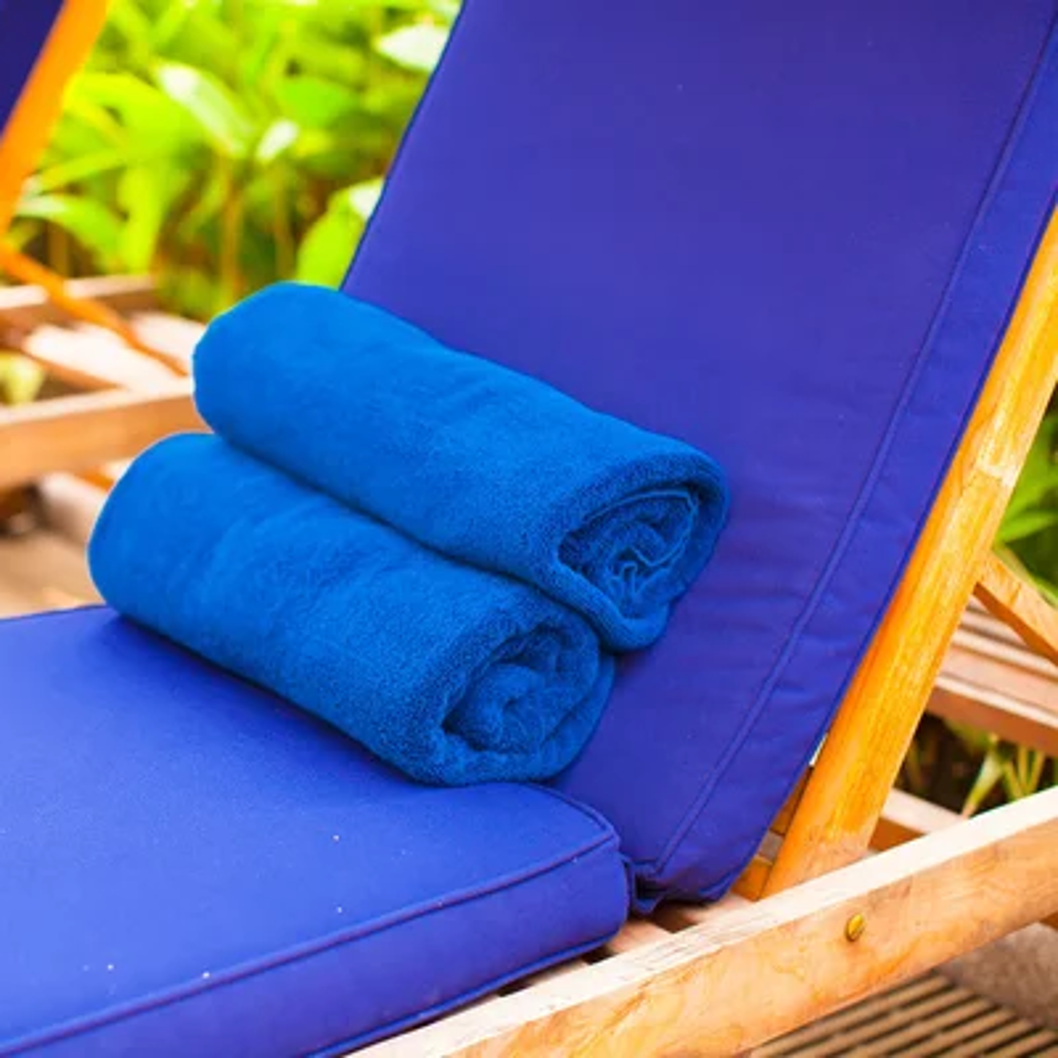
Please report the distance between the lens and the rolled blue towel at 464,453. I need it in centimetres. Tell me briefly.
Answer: 182cm from the camera.
